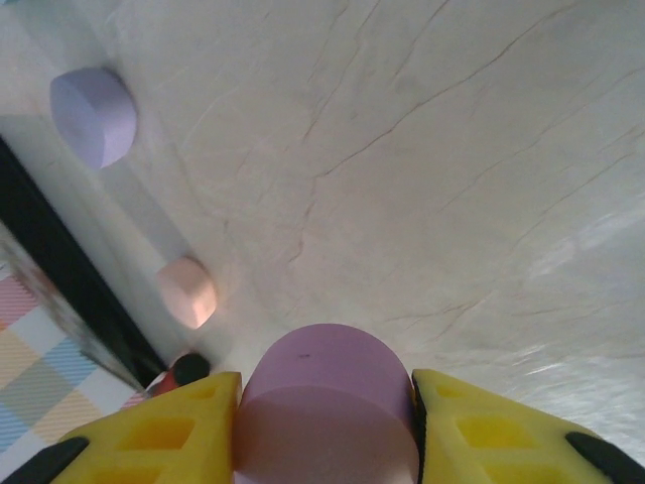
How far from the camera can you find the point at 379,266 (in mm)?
185

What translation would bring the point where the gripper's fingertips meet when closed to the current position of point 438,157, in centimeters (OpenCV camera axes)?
(4.0, -6.4, 4.3)

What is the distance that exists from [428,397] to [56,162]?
354 mm

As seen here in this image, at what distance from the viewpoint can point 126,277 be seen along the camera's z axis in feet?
1.328

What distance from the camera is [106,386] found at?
2.490 feet

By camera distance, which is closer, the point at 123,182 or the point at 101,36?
the point at 101,36

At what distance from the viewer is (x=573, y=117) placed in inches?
4.19

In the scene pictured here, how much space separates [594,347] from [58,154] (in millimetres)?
365

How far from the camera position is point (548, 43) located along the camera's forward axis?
0.100 meters

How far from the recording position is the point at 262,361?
0.088 metres

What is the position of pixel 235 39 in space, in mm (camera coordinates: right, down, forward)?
(-32, -78, 152)

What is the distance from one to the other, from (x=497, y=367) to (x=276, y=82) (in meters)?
0.159

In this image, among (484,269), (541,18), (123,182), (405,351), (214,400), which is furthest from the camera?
(123,182)

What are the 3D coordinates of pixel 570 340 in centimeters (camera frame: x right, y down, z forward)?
(9.8, 3.7, 15.1)

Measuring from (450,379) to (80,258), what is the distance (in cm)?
44.9

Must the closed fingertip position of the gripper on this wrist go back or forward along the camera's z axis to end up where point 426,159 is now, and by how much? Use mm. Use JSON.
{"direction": "forward", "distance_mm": 46}

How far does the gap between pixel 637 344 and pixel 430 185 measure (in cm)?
9.1

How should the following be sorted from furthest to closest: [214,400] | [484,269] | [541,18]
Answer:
[484,269] > [541,18] > [214,400]

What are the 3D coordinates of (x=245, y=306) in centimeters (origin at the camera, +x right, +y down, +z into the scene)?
(-5.3, 4.6, 29.1)

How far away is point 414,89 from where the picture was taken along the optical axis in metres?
0.126

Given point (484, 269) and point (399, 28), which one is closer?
point (399, 28)

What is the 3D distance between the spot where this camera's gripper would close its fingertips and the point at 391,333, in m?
0.126

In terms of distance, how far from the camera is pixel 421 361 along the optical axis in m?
0.213

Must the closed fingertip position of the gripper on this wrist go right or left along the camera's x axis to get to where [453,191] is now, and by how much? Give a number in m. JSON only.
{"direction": "right", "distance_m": 0.047}

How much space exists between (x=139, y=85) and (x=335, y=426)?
195 mm

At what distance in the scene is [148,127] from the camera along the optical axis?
0.219 meters
